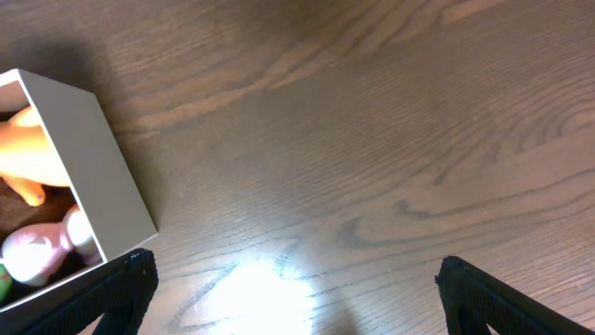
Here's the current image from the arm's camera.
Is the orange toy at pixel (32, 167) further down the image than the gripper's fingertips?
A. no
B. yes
A. no
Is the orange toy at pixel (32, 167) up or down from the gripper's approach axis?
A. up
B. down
B. down
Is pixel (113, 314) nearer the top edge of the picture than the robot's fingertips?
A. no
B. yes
A. no
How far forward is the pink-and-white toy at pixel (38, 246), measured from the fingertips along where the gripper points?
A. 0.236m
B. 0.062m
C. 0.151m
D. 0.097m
C. 0.151m
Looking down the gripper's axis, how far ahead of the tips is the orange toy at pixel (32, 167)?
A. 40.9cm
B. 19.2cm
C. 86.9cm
B. 19.2cm
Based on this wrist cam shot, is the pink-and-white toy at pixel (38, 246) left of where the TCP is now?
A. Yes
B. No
A. Yes
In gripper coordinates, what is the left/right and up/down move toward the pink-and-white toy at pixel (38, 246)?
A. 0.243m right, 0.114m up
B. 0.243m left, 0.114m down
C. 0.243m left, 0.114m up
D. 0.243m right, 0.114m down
B. 0.243m left, 0.114m down
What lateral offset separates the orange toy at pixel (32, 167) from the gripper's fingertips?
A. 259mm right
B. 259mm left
B. 259mm left
